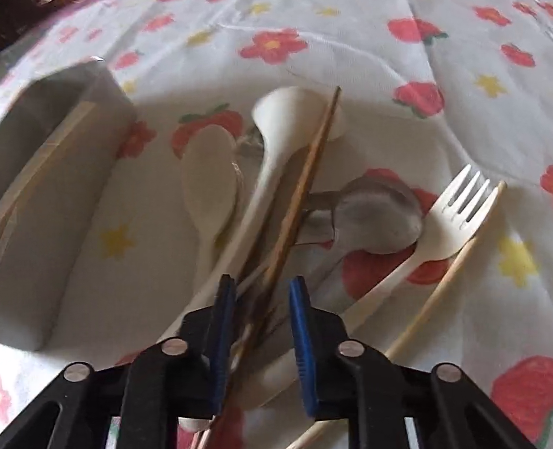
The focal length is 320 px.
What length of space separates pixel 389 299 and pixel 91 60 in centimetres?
25.5

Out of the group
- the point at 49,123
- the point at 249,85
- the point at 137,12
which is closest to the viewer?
the point at 249,85

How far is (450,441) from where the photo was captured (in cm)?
4.9

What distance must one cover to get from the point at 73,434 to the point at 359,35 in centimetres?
29.5

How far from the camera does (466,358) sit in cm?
11.4

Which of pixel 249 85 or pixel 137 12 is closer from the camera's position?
pixel 249 85

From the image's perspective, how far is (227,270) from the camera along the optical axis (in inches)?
5.64

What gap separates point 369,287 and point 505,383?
0.083 m

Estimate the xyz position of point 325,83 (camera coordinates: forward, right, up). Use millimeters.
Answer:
(205, 34, 97)

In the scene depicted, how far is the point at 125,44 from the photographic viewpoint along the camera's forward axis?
309 millimetres

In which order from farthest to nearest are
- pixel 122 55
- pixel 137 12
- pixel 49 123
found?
pixel 137 12 → pixel 122 55 → pixel 49 123

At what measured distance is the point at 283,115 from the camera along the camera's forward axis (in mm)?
160

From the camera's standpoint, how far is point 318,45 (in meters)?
0.230

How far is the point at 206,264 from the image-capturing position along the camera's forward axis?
0.155 m

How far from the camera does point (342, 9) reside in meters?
0.256

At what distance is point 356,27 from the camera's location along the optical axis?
235mm

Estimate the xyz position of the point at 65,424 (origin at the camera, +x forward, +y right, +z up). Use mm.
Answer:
(49, -45, -45)

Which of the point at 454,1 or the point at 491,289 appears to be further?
the point at 454,1

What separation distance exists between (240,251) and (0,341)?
0.494 feet

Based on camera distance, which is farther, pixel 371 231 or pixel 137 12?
pixel 137 12

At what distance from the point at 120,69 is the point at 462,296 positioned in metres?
0.348

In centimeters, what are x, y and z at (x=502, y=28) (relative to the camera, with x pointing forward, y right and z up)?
(21.4, 22.7, 18.7)

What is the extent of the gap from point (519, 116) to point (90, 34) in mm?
545
